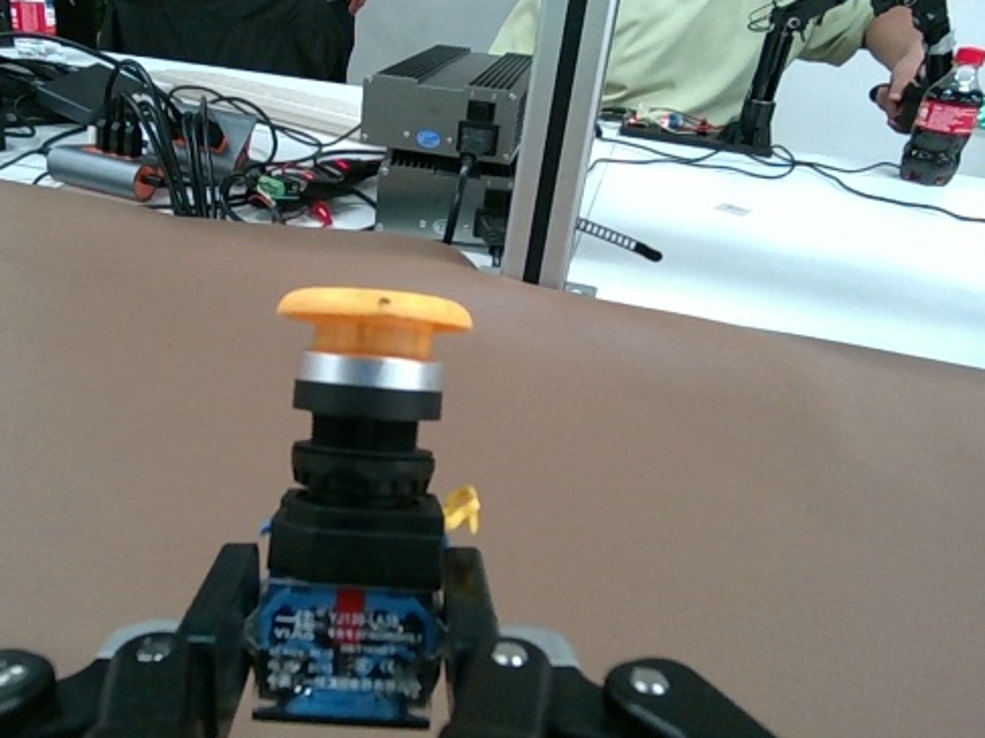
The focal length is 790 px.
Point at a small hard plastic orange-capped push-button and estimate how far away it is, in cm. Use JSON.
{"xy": [359, 321], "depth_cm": 13.7}
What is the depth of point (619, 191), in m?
0.789
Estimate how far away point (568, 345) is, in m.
0.436
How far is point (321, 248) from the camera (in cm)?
54.5
